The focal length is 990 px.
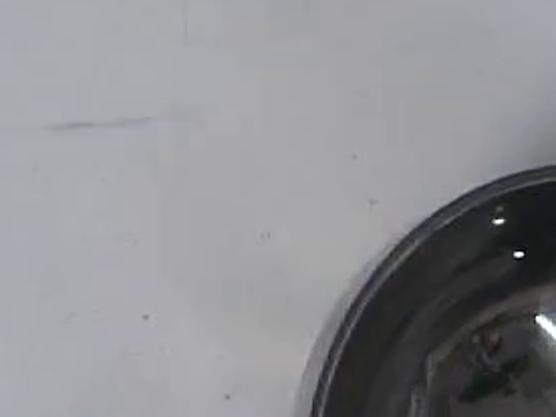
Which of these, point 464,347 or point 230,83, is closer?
point 464,347

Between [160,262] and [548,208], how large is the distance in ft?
0.31

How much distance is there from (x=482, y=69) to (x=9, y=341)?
0.14 metres

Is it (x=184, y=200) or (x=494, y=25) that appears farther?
(x=494, y=25)

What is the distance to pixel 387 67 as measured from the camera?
0.27 metres

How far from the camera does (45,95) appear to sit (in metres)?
0.24

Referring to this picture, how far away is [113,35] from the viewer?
252 millimetres

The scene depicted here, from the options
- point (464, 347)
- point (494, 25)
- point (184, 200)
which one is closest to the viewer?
point (464, 347)

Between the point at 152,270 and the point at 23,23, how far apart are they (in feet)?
0.23

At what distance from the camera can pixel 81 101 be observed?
247mm

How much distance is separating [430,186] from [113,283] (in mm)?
86

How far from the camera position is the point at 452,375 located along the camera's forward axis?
220 millimetres

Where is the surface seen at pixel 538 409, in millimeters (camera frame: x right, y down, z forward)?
(60, 46, 225)

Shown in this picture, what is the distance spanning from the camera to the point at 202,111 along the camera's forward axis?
252 mm

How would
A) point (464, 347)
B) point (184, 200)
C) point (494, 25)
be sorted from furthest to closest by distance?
point (494, 25) → point (184, 200) → point (464, 347)

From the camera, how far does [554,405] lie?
225mm

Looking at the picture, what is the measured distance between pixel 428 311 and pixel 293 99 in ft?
0.25

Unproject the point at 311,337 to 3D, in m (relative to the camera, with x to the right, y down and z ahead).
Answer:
(0.008, 0.032, 0.247)

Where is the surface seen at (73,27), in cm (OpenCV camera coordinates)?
(-5.1, -4.5, 25.0)

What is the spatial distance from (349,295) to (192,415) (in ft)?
0.16

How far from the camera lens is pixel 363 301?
0.613 ft

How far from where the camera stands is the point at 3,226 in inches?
9.32
